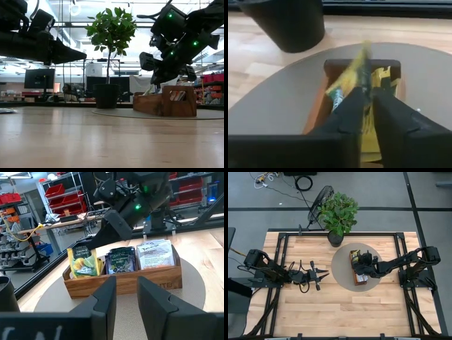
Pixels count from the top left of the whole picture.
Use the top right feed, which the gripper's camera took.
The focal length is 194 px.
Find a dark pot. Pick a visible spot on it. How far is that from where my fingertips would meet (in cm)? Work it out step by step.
Where the fingertips would meet: at (369, 95), depth ≈ 10.9 cm
Dark pot: at (284, 5), depth ≈ 22.5 cm
Ahead = object depth − fingertip depth = 22.5 − 10.9 = 11.6 cm
Right of the fingertips ≈ -8.8 cm
Down from the fingertips ≈ -8.5 cm
Total distance = √(ahead² + right² + down²) = √(11.6² + (-8.8)² + (-8.5)²) = 16.9 cm
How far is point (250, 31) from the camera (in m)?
0.368
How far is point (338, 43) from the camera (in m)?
0.302
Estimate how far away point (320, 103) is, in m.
0.170
